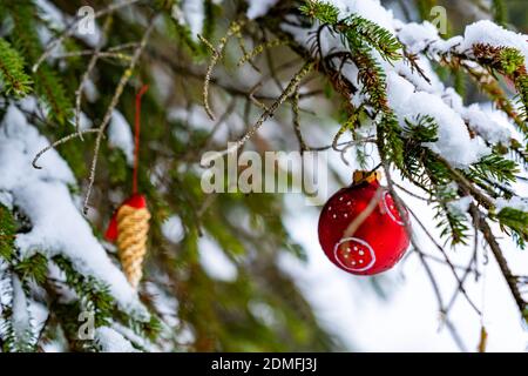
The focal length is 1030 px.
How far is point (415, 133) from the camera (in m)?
0.579
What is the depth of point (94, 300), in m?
0.699
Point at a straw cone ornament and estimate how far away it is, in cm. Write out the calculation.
Location: (132, 219)
Endpoints: (129, 282), (146, 85)
Size in the image = √((146 − 129)² + (282 − 85)²) = 198 px
Actual size ≈ 14.7 cm
Distance from the camera = focal length × actual size ÷ size in the image = 1030 × 14.7 ÷ 198 = 76.5 cm
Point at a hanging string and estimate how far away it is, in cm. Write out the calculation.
Location: (137, 136)
Endpoints: (134, 193), (143, 85)
Size in the image = √((143 − 134)² + (193 − 85)²) = 108 px
Actual size ≈ 8.3 cm
Distance from the camera = focal length × actual size ÷ size in the image = 1030 × 8.3 ÷ 108 = 79.2 cm
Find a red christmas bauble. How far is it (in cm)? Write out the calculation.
Location: (370, 232)
Endpoints: (354, 174), (371, 274)
Size in the image = √((371 − 354)² + (274 − 174)²) = 101 px
Actual size ≈ 6.2 cm
Distance from the camera = focal length × actual size ÷ size in the image = 1030 × 6.2 ÷ 101 = 63.2 cm
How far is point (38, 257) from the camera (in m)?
0.694
